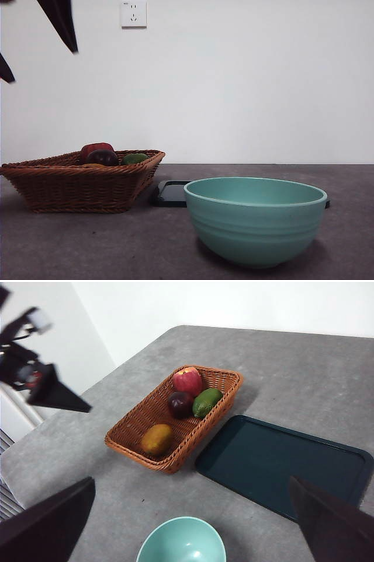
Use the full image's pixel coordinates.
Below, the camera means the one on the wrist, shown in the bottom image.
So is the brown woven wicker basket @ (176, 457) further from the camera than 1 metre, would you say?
no
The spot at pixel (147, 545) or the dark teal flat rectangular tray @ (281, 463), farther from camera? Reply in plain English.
Depth comparison of the spot at pixel (147, 545) and the dark teal flat rectangular tray @ (281, 463): the farther is the dark teal flat rectangular tray @ (281, 463).
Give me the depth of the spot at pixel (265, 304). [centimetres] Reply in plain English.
From the lens, the spot at pixel (265, 304) is about 77.8 centimetres away.
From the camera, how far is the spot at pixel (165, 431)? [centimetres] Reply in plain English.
From where the picture was taken, the spot at pixel (165, 431) is about 51.9 centimetres away.
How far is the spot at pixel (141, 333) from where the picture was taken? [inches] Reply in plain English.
The spot at pixel (141, 333) sits 49.2 inches from the camera.
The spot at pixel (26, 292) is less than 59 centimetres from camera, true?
no
